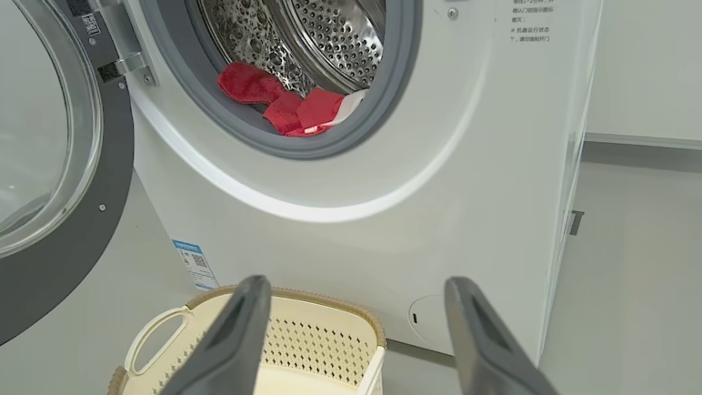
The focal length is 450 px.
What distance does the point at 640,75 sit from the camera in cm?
87.7

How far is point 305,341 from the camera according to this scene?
527 millimetres

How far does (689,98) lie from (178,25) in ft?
2.83

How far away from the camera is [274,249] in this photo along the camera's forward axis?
0.57 metres

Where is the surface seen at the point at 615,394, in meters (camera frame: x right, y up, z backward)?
(0.290, -0.213, -0.461)

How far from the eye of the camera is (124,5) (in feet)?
1.64

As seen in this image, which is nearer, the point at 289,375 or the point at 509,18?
the point at 509,18

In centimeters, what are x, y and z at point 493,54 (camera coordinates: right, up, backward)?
(10.4, 10.3, -35.7)

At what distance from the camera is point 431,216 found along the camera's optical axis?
44.3cm

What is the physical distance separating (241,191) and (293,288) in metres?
0.14

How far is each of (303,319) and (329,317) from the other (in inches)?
1.48

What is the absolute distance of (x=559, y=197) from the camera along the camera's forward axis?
0.38m

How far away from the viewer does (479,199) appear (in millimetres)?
412

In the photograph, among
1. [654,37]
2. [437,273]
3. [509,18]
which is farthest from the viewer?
[654,37]

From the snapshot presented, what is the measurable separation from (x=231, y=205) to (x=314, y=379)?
24.7 centimetres

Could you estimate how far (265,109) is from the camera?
548 millimetres
